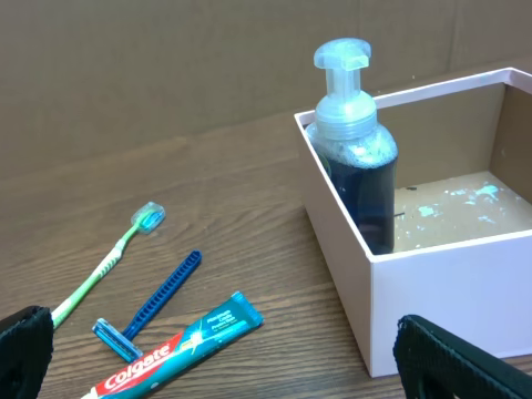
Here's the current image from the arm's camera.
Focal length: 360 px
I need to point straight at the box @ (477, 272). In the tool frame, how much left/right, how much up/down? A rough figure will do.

The gripper should go 13 cm right and 4 cm down.

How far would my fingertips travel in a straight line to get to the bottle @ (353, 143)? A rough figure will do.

That's about 19 cm.

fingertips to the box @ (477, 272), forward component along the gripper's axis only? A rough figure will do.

7 cm along the approach axis.

